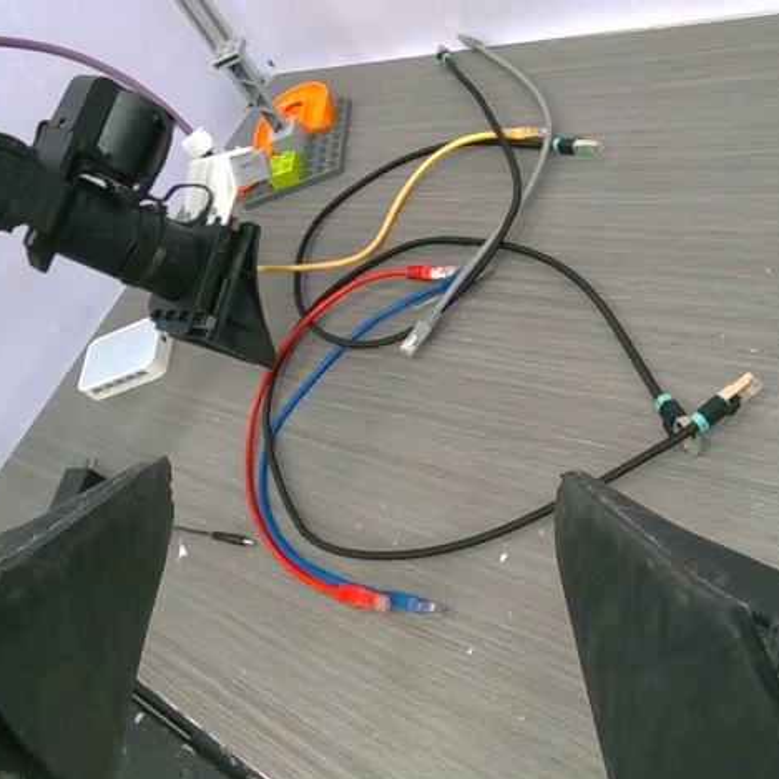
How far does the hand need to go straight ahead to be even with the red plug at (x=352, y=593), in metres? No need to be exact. About 0.13 m
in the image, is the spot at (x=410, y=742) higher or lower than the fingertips Lower
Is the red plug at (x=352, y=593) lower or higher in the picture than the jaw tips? Lower
